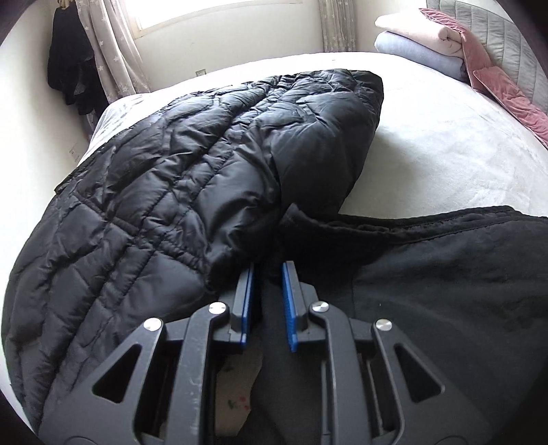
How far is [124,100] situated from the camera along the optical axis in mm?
562

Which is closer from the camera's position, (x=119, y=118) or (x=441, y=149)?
(x=441, y=149)

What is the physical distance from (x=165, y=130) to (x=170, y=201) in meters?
0.088

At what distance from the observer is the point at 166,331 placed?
6.3cm

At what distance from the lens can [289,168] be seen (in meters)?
0.118

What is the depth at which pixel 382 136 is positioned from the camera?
201 mm

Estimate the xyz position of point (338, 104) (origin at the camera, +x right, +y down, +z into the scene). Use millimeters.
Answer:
(54, -90, 139)

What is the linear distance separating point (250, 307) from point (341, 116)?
0.139m

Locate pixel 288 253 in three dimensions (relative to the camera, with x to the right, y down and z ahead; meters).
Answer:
(0.012, 0.019, 0.121)

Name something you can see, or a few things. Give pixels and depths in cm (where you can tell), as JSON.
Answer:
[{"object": "glossy black quilted puffer jacket", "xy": [171, 171], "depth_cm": 13.7}, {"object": "flat black fabric garment", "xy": [445, 274]}]

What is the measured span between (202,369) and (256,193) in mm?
88

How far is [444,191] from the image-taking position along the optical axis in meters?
0.142

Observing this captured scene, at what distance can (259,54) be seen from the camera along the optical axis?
1370 millimetres

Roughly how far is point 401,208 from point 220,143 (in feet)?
0.491

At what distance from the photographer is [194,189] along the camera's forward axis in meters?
0.127

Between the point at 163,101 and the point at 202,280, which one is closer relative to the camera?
the point at 202,280

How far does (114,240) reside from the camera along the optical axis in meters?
0.112

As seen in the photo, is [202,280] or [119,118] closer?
[202,280]
